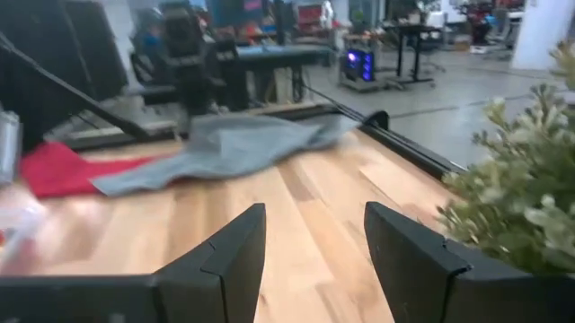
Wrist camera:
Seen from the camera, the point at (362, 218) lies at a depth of 15 inches.
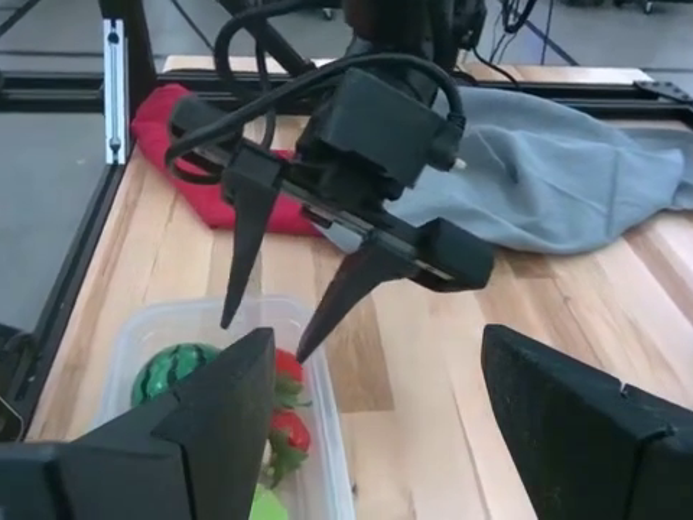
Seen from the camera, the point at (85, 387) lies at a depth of 12 inches.
